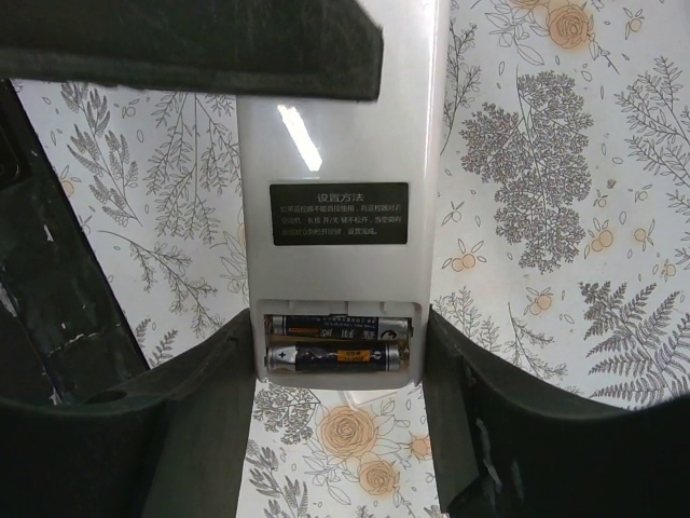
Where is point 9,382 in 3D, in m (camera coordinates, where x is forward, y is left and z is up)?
(0.289, 0.232, -0.082)

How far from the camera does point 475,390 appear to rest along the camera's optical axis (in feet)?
0.271

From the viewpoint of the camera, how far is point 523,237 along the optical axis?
0.286 m

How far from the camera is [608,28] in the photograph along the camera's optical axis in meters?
0.272

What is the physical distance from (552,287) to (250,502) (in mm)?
262

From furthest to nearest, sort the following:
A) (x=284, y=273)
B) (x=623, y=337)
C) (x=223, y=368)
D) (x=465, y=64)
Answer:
(x=623, y=337) → (x=465, y=64) → (x=284, y=273) → (x=223, y=368)

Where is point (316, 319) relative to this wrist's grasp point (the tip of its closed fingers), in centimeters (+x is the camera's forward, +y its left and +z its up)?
(-2.5, 0.7, 0.3)

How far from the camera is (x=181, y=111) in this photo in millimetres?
273

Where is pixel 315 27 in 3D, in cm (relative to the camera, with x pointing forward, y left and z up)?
(7.1, 0.5, 4.0)

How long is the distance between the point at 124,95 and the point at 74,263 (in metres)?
0.117

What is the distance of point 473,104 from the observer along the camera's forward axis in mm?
276

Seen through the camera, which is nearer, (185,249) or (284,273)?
(284,273)

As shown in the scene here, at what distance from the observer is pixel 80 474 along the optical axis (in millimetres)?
50

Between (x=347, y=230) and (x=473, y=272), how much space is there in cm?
19.4

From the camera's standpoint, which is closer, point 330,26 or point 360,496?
point 330,26

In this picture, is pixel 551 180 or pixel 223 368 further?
pixel 551 180

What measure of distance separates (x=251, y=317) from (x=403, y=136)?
0.067 metres

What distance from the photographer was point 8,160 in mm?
275

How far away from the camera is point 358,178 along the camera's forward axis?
11.0cm

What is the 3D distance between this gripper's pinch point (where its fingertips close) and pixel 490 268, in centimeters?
17.1

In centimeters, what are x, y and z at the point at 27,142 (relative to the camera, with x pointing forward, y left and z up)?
(27.6, 21.0, 8.0)

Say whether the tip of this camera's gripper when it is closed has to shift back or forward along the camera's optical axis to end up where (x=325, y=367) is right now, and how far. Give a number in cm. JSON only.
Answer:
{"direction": "back", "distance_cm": 2.3}

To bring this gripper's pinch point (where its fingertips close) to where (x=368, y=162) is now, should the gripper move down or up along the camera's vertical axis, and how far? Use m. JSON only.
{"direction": "up", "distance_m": 0.045}

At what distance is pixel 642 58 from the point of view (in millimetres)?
274

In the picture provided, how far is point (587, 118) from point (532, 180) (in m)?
0.054

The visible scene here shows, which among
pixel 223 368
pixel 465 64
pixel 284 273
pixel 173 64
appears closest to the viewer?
pixel 173 64

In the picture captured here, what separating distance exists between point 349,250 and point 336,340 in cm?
2.8
